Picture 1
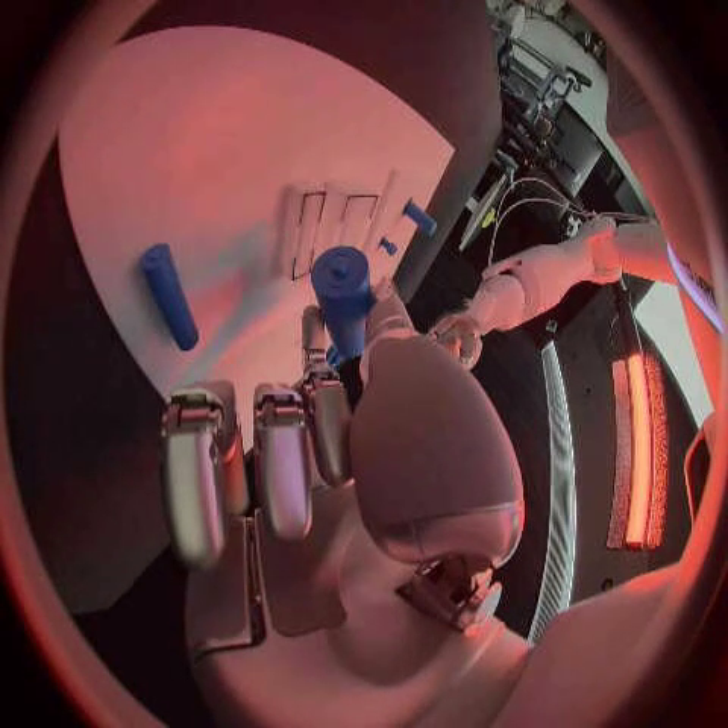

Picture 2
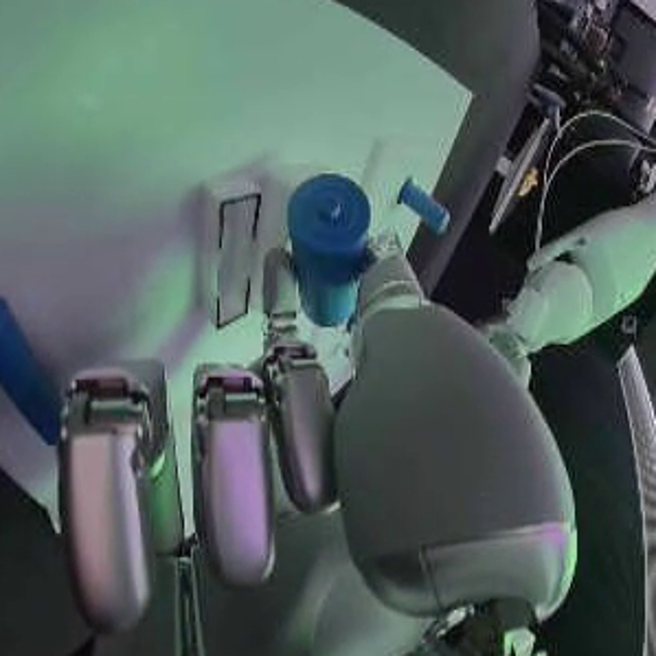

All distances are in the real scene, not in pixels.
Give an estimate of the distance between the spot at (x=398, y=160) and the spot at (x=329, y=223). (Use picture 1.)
0.103 m
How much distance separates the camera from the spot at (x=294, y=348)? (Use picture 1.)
0.241 m
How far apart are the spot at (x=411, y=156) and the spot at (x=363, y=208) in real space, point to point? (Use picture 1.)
0.099 m
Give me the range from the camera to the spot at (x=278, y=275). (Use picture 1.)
0.146 m
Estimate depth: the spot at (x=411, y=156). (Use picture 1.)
0.173 m
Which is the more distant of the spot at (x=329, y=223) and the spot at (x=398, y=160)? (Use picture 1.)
the spot at (x=398, y=160)
